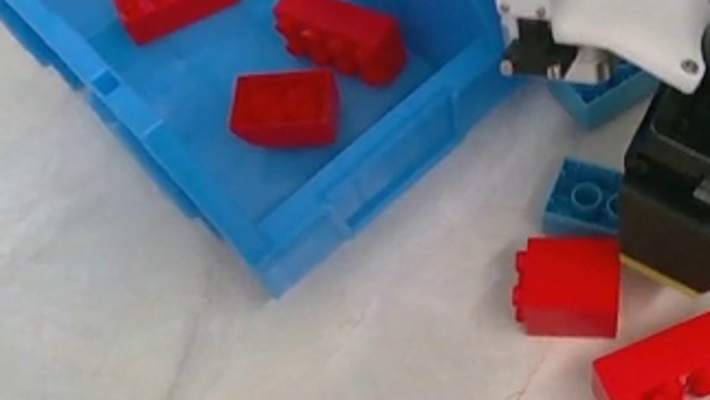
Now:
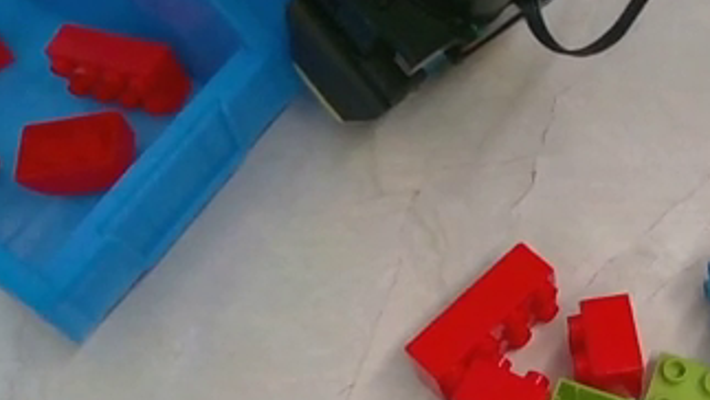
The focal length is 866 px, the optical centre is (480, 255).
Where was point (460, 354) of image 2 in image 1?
[642, 389]
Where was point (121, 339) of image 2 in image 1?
[306, 297]
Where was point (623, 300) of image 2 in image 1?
out of view
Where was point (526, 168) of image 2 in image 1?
out of view
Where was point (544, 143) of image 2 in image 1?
out of view
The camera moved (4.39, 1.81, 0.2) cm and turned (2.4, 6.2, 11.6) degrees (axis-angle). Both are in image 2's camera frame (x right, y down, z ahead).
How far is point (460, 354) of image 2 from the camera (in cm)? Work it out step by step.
In image 1: (642, 389)
Lens distortion: small
Corrected for the turn = (642, 389) rotated by (-2.4, -6.2, -11.6) degrees = (575, 398)
Shift in x = 575 - 460 = 115 px
Pixels from centre = 575 - 480 = 95 px
Depth = (focal length × move right - pixels from centre × move ahead) / shift = (866 × 4.39 - 95 × 0.2) / 115 = (3801.74 - 19) / 115 = 3782.74 / 115 = 32.9 cm
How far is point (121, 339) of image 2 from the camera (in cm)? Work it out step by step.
In image 1: (306, 297)
Lens distortion: small
Corrected for the turn = (306, 297) rotated by (-2.4, -6.2, -11.6) degrees = (222, 380)
Shift in x = 222 - 121 = 101 px
Pixels from centre = 222 - 480 = -258 px
Depth = (focal length × move right - pixels from centre × move ahead) / shift = (866 × 4.39 - (-258) × 0.2) / 101 = (3801.74 - (-51.6)) / 101 = 3853.34 / 101 = 38.2 cm
